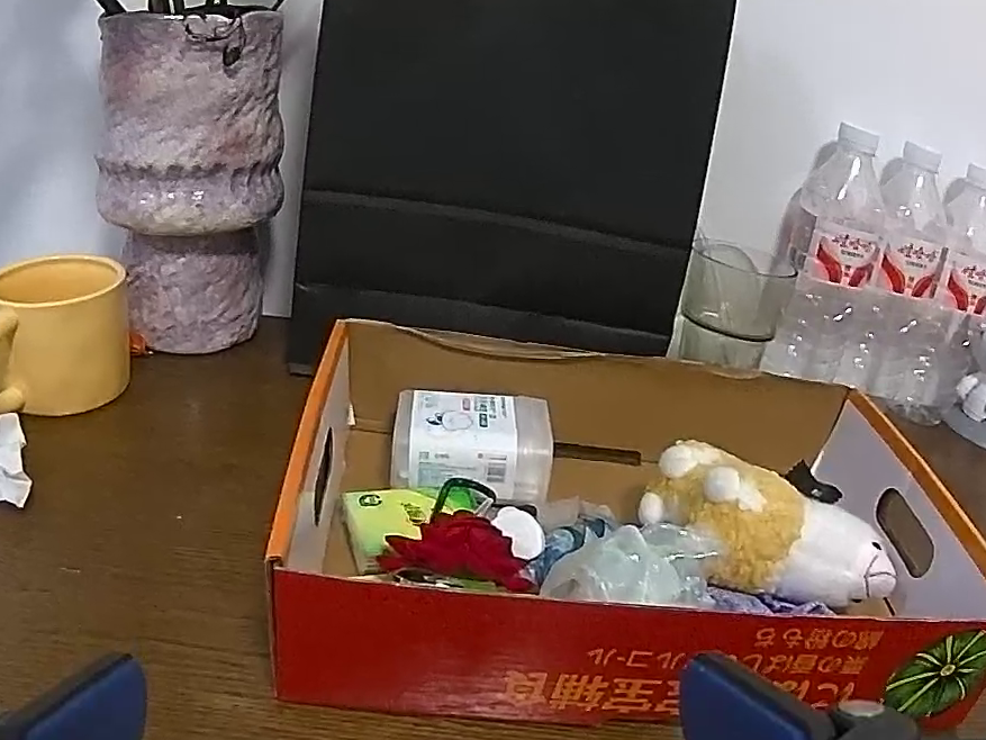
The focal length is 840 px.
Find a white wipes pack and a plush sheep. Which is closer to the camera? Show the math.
White wipes pack: at (471, 438), depth: about 43.2 cm
Plush sheep: at (769, 528), depth: about 35.6 cm
Depths: 35.6 < 43.2
Closer to the camera: plush sheep
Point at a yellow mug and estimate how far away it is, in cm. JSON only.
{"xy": [50, 336], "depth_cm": 46.4}
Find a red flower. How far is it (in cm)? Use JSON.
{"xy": [460, 556], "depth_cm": 34.4}
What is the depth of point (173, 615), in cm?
36.0
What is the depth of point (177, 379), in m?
0.549
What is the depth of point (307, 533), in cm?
34.3
